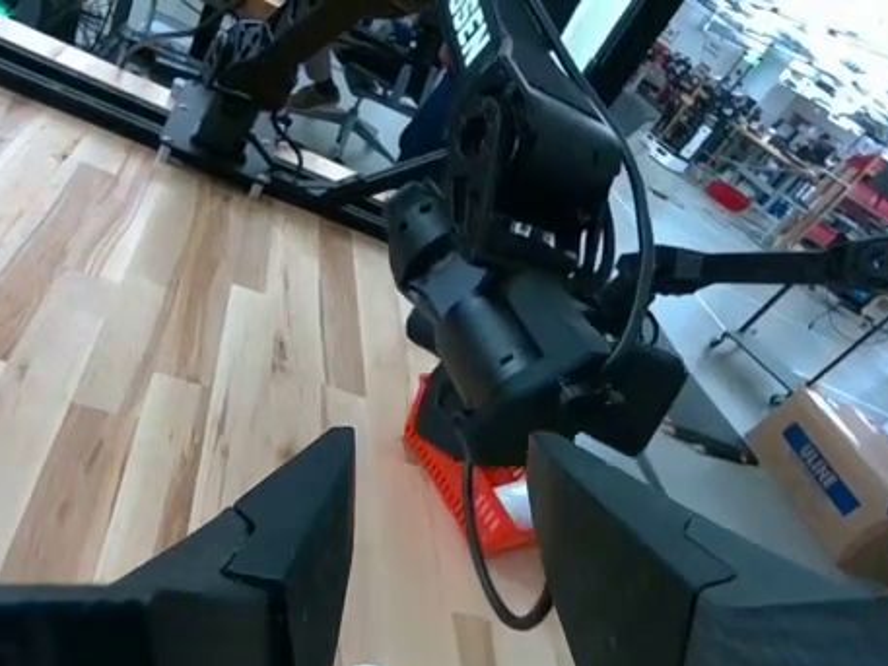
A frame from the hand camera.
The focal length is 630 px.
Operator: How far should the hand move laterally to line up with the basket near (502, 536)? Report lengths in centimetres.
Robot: right 6.9
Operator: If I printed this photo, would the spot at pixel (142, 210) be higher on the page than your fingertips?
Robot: yes
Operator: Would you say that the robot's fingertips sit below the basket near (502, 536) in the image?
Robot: no
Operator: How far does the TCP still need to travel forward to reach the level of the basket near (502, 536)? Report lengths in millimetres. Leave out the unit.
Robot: 291
